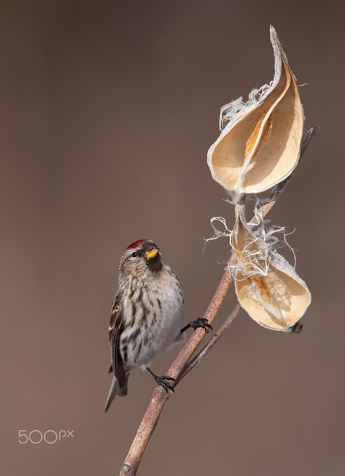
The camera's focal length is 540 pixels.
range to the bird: 37.3 cm
